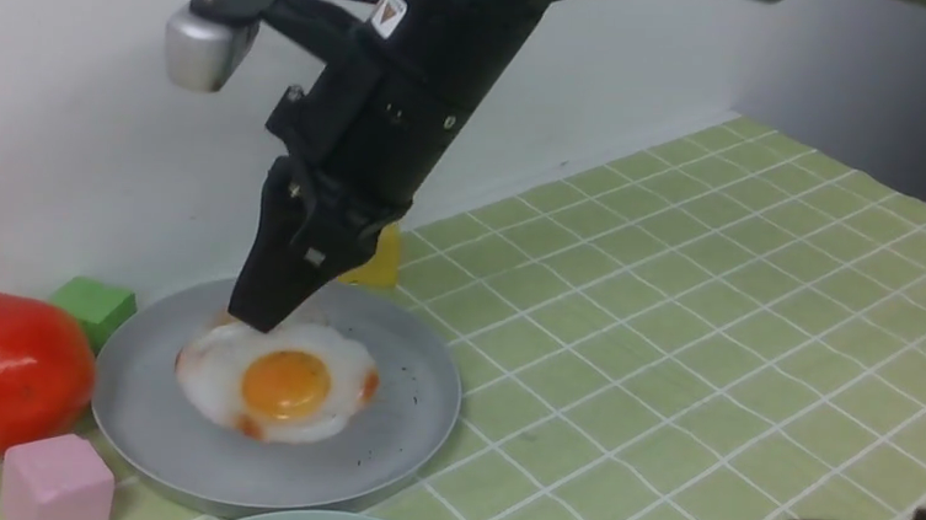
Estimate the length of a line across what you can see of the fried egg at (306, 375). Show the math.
Actual size: about 10.4 cm
Edges: (181, 386), (376, 369)
Apparent size = sqrt((376 - 181)^2 + (386 - 369)^2) = 196 px
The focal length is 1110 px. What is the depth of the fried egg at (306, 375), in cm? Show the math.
Distance from the camera = focal length * actual size / apparent size = 1110 * 10.4 / 196 = 58.9 cm
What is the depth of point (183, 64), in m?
0.421
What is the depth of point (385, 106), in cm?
45.5
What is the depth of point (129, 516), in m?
0.540
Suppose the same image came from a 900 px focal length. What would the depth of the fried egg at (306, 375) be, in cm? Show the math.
Distance from the camera = focal length * actual size / apparent size = 900 * 10.4 / 196 = 47.8 cm
